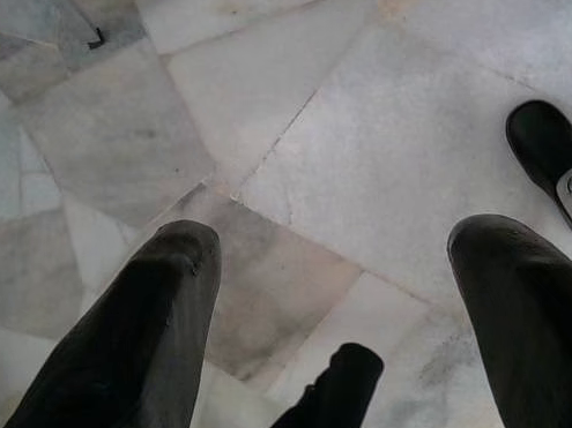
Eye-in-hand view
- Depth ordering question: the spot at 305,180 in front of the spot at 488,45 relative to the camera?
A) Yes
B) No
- B
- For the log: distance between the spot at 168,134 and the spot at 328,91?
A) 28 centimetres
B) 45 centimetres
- A
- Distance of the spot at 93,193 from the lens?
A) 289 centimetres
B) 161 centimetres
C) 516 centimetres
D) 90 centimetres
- D
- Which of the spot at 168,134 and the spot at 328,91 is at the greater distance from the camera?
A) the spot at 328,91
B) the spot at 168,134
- B
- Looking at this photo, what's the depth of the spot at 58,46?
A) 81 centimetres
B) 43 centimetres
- A
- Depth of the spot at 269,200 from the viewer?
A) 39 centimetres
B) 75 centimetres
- B
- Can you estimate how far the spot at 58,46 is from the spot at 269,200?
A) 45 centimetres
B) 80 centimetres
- A
